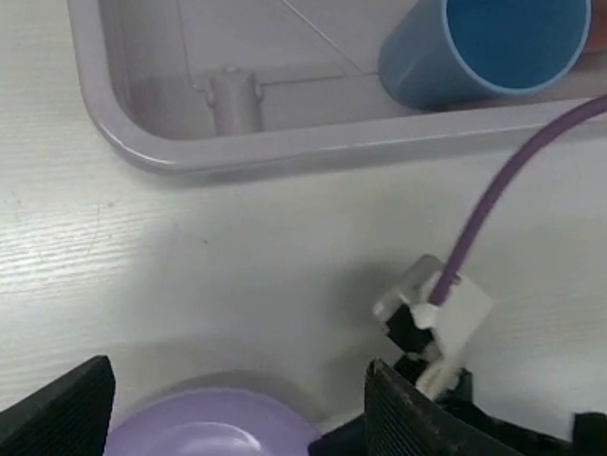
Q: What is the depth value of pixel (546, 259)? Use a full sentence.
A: In this image, the depth of pixel (546, 259) is roughly 503 mm.
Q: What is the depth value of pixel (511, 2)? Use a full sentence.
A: In this image, the depth of pixel (511, 2) is roughly 403 mm.
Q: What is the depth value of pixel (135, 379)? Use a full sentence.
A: In this image, the depth of pixel (135, 379) is roughly 425 mm.
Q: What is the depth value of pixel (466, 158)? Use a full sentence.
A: In this image, the depth of pixel (466, 158) is roughly 489 mm.
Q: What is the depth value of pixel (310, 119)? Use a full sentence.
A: In this image, the depth of pixel (310, 119) is roughly 460 mm.
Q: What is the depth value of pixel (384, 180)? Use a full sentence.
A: In this image, the depth of pixel (384, 180) is roughly 474 mm.
